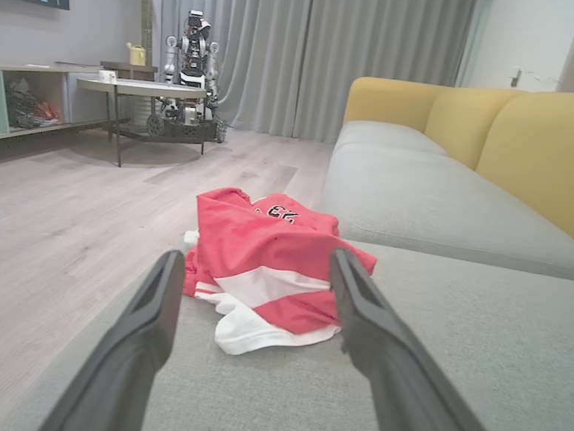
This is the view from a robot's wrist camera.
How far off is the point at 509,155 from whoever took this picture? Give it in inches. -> 54.0 in
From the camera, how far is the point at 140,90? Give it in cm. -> 196.4 cm
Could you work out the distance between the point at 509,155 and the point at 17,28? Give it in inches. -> 108.6 in
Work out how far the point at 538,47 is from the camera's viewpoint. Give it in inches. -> 76.7 in
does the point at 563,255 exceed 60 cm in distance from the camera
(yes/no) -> yes
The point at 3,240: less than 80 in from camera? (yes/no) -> yes
